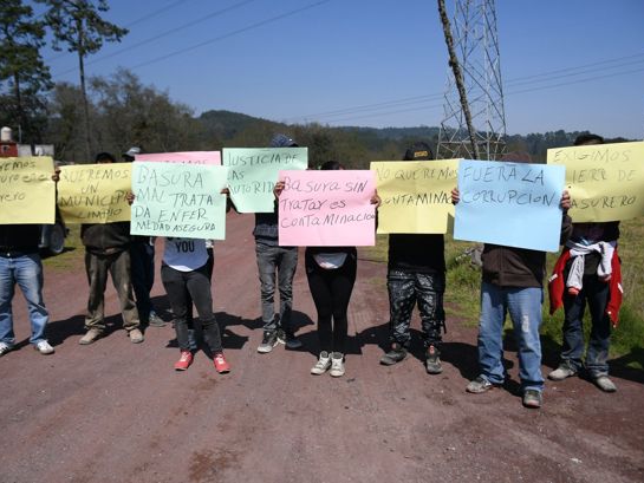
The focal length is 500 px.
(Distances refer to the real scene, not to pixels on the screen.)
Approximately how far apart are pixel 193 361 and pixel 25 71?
131 ft

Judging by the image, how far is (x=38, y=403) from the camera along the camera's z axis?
4333mm

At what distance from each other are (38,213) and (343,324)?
11.3ft

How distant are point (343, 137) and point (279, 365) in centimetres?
5641

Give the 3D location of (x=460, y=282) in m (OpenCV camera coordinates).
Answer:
(2.36, 0.71, 8.51)

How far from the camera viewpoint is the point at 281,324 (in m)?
5.85

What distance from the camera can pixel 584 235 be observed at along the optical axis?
4628mm

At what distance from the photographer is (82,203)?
5474mm

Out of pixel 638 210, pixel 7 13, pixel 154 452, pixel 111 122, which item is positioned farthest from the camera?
pixel 111 122

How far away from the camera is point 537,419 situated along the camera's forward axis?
13.3ft

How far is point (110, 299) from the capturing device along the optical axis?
7.83 meters

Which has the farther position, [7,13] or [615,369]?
[7,13]

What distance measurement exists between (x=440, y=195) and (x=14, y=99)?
153ft

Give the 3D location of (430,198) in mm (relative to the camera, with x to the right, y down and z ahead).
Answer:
(1041, -407, 4770)

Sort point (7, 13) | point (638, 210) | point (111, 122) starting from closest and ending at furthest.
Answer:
point (638, 210) → point (7, 13) → point (111, 122)

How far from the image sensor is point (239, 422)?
4002mm

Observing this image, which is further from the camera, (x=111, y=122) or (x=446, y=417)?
(x=111, y=122)

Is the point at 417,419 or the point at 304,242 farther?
the point at 304,242

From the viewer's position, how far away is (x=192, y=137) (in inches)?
2015

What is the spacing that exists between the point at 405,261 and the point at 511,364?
1.60 metres

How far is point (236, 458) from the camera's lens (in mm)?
3490

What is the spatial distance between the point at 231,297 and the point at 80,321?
7.32ft

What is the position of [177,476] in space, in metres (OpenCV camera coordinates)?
(-0.95, 1.55, 3.28)
